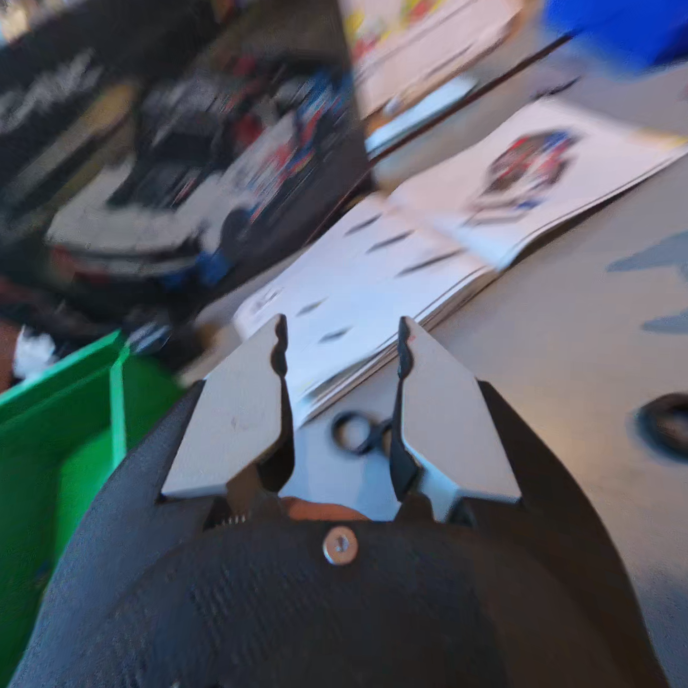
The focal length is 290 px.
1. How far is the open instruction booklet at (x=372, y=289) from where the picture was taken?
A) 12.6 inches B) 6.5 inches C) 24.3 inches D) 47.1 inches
A
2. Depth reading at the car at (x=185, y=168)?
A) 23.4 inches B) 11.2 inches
B
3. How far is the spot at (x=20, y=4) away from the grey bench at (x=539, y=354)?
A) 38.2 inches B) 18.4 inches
B
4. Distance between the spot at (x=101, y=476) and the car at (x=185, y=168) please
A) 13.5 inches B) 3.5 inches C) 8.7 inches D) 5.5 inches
A
